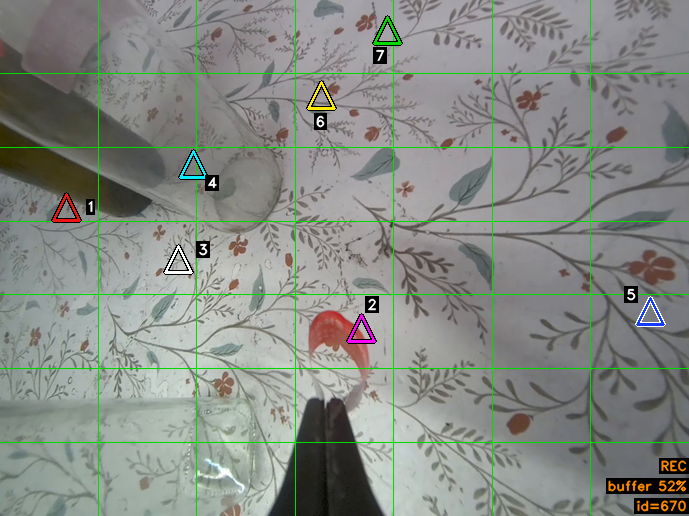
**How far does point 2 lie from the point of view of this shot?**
around 18.6 cm

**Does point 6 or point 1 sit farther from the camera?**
point 1

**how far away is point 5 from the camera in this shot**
around 14.8 cm

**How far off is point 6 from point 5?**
around 24.1 cm

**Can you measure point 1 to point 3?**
around 20.5 cm

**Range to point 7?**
around 23.4 cm

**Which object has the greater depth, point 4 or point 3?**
point 3

